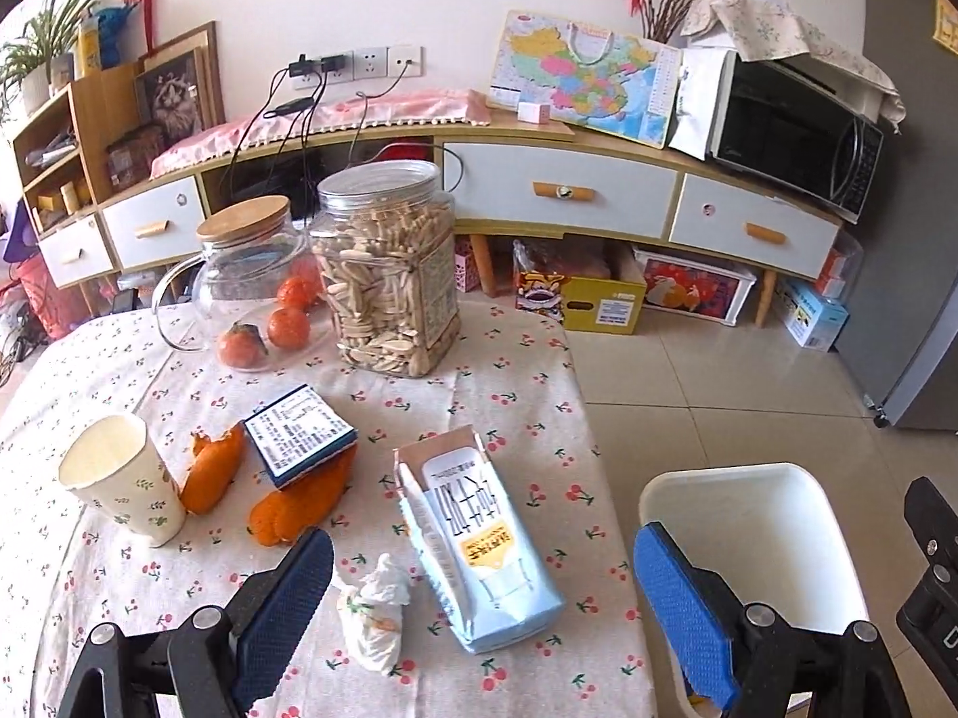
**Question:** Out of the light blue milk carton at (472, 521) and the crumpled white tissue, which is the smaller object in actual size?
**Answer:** crumpled white tissue

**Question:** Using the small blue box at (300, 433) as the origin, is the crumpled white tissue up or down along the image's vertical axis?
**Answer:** down

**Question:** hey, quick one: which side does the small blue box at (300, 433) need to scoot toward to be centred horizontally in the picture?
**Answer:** right

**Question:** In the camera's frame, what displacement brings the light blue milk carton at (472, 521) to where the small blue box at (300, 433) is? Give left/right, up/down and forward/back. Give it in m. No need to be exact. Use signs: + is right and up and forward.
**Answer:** -0.11, +0.04, +0.02

